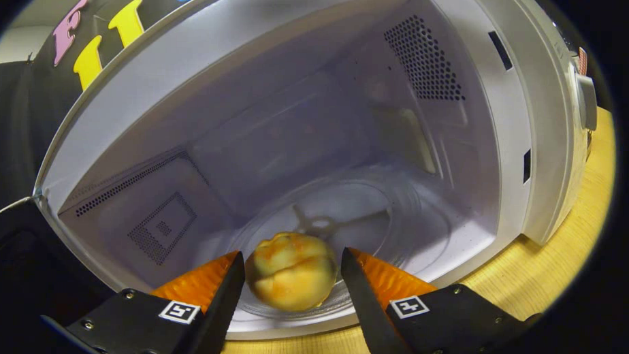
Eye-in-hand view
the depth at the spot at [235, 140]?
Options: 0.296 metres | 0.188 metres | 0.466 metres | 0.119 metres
0.296 metres
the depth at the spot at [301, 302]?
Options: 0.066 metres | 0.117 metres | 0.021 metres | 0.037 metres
0.117 metres
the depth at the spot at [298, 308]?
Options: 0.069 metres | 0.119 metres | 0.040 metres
0.119 metres
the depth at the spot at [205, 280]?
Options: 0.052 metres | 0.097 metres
0.097 metres
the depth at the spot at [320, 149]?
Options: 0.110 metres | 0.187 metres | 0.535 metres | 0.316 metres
0.316 metres
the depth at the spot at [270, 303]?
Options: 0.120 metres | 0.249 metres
0.120 metres
